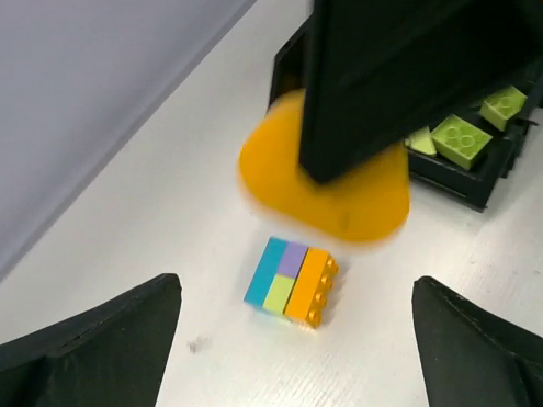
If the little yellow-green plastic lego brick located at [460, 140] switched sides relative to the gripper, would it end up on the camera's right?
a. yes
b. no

b

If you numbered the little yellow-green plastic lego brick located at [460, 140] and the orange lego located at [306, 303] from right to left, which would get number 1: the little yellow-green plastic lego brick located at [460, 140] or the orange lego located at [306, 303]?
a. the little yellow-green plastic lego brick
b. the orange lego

a

